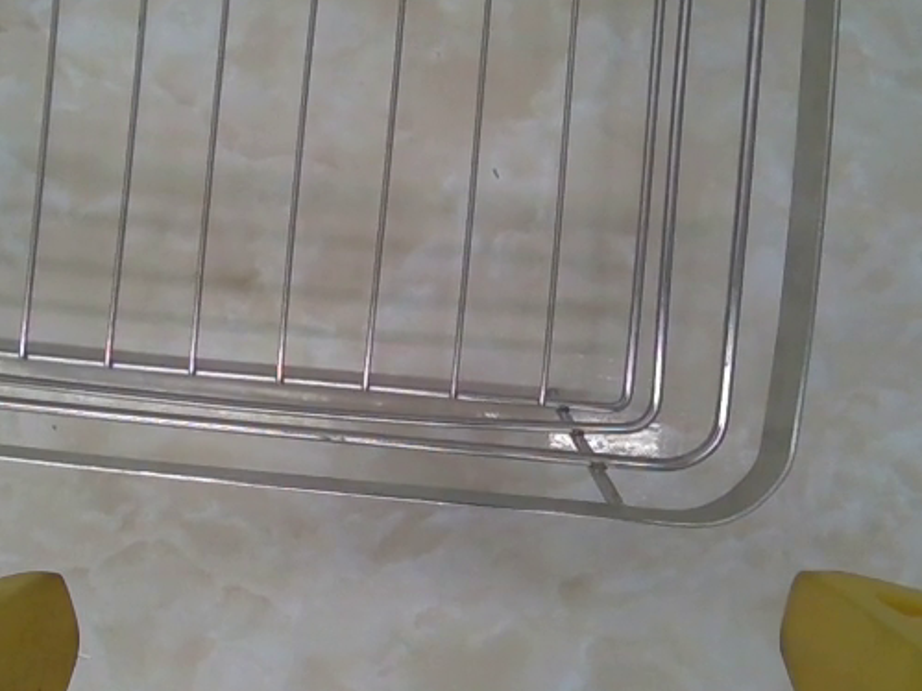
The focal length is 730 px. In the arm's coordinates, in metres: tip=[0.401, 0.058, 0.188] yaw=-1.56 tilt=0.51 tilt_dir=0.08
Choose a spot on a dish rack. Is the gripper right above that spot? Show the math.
Dish rack: at (340, 193)
Going straight down, the gripper lands at: (444, 459)
Error right in the picture ~ -0.038 m
Error up in the picture ~ 0.099 m
Picture right, in the arm's axes = (cos(yaw), sin(yaw)) = (cos(-1.56), sin(-1.56)) = (0.011, -1.000)
Picture up, in the arm's axes = (-sin(yaw), cos(yaw)) = (1.000, 0.011)
Move = error right * picture right + error up * picture up = -0.038 * (0.011, -1.000) + 0.099 * (1.000, 0.011) = (0.099, 0.039) m
New position = tip + move = (0.401, 0.058) + (0.099, 0.039) = (0.500, 0.097) m
Length of the move = sqrt(0.099**2 + 0.039**2) = 0.106 m
Lined up (within 0.02 m)? 0.106 >= 0.02, so no
